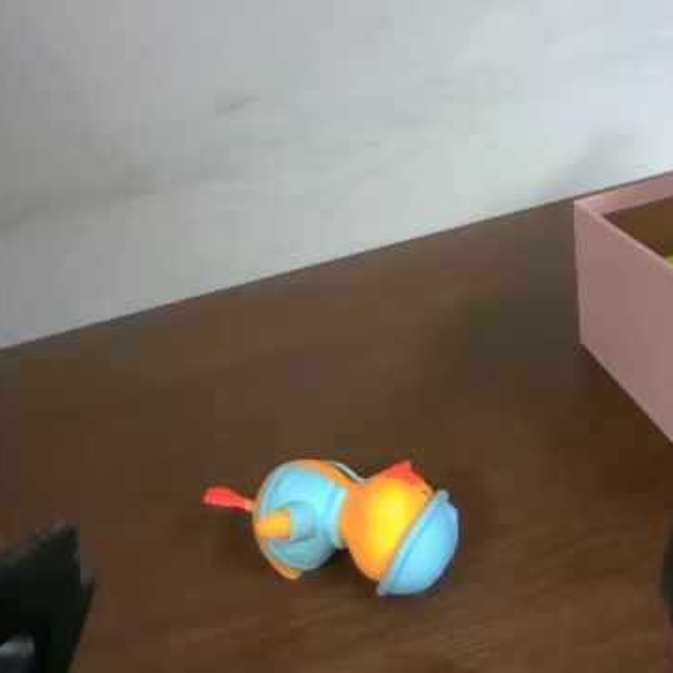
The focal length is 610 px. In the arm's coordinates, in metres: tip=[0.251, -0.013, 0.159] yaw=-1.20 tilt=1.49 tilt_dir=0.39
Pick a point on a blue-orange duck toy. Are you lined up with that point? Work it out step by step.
Blue-orange duck toy: at (324, 511)
Going straight down, the gripper lands: below the picture
Gap right in the picture ~ -0.053 m
Gap up in the picture ~ 0.131 m
Picture right, in the arm's axes = (cos(yaw), sin(yaw)) = (cos(-1.20), sin(-1.20)) = (0.362, -0.932)
Picture up, in the arm's axes = (-sin(yaw), cos(yaw)) = (0.932, 0.362)
Move = gap right * picture right + gap up * picture up = -0.053 * (0.362, -0.932) + 0.131 * (0.932, 0.362) = (0.103, 0.097) m
Target = tip + move = (0.251, -0.013) + (0.103, 0.097) = (0.354, 0.084) m
Distance to move = sqrt(0.103**2 + 0.097**2) = 0.141 m
Lined up (within 0.02 m)? 0.141 >= 0.02, so no
